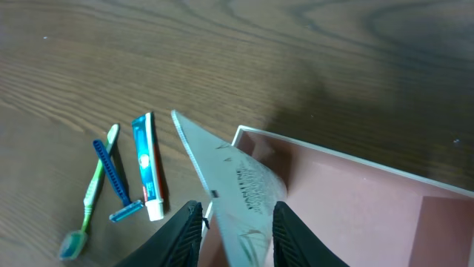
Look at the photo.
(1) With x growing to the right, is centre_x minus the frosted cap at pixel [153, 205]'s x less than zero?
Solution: no
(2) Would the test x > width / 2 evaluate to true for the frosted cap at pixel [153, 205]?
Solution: no
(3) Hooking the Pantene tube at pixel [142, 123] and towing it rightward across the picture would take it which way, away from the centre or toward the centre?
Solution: toward the centre
